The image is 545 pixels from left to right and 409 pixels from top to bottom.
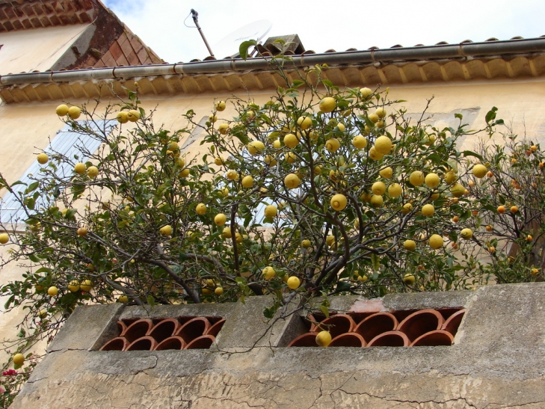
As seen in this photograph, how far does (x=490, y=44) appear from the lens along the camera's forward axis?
807cm

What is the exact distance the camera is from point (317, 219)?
4.66 m

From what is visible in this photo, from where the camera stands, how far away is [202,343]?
3.68 metres

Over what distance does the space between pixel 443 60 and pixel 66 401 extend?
6.73 metres

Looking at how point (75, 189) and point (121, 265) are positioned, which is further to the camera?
point (75, 189)

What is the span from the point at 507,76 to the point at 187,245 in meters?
5.66

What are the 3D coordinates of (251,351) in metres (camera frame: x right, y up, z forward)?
(-0.11, -0.76, 3.30)

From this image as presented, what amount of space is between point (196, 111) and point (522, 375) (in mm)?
8214

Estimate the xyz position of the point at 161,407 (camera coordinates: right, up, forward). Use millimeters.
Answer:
(-557, -1020, 3215)

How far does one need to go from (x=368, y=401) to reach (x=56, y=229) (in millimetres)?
3529

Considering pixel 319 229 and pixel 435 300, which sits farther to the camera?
pixel 319 229

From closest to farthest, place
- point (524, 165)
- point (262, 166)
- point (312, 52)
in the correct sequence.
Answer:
1. point (262, 166)
2. point (524, 165)
3. point (312, 52)

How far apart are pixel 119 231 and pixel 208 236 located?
64 cm

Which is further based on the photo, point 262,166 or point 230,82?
point 230,82

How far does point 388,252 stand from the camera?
410cm

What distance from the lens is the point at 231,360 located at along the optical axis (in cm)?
331

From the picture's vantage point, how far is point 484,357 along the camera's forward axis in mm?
2692

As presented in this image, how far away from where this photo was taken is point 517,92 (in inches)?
318

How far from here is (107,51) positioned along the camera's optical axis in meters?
14.3

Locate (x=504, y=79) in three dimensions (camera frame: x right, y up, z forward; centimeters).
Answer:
(303, 163, 835)

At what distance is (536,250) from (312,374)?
3995mm

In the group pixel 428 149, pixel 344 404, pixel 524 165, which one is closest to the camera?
pixel 344 404

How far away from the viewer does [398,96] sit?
28.6 ft
